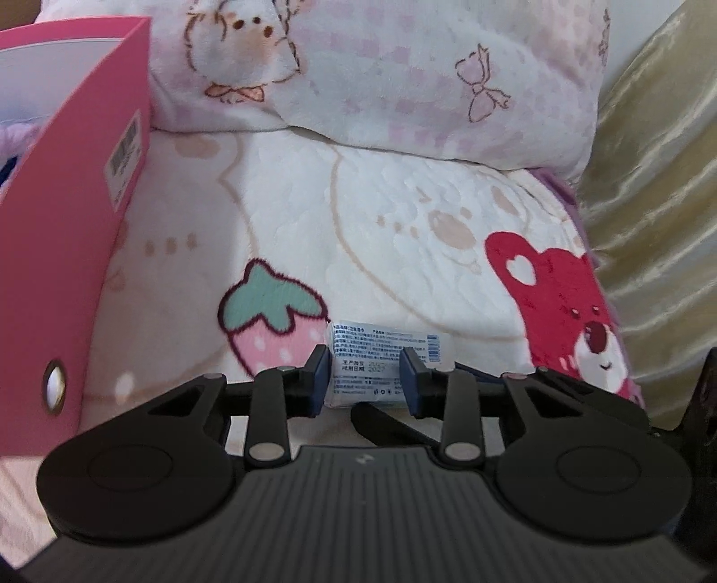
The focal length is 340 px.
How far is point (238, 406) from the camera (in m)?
0.089
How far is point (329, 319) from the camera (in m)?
0.192
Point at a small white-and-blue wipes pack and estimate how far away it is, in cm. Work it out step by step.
Position in the image: (365, 366)
Opposite edges: (387, 402), (392, 328)
Size in pixels = √((392 − 387)² + (402 − 328)²) = 74 px
True size ≈ 3.6 cm
Distance from the camera = focal length × true size / size in pixels = 340 × 3.6 / 74 = 16.5 cm
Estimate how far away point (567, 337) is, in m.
0.263
